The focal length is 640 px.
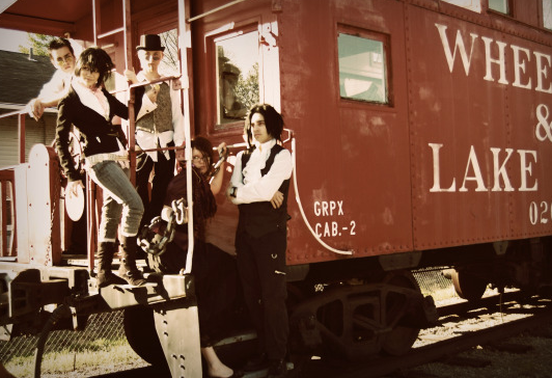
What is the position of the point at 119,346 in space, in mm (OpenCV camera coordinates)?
(-1761, 1774, 7314)

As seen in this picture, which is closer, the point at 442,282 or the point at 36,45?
the point at 442,282

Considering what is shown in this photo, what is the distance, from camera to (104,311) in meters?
4.62

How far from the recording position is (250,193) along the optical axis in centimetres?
457

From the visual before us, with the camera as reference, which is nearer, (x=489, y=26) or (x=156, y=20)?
(x=156, y=20)

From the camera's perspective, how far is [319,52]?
5147mm

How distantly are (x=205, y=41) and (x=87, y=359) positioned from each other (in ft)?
11.6

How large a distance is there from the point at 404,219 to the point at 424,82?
1336 millimetres

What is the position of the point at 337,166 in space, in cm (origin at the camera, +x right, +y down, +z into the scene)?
(50, -18, 524)

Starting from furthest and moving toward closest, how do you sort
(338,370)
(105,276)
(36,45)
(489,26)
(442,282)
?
(36,45) → (442,282) → (489,26) → (338,370) → (105,276)

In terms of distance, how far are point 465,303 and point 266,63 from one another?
5.56 m

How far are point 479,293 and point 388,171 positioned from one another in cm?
418

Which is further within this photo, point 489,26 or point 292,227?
point 489,26

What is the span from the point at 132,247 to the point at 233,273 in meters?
0.80

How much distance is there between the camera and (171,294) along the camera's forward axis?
4.43m

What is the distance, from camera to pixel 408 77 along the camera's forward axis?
588cm

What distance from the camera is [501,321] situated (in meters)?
8.01

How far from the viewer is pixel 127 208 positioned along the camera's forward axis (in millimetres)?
4561

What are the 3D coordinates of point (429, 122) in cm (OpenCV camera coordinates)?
(145, -63, 607)

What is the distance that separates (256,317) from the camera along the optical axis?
189 inches

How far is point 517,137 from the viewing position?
7.24 metres

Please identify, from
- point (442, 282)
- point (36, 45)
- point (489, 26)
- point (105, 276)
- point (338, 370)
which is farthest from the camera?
point (36, 45)

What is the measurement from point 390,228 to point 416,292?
0.87m
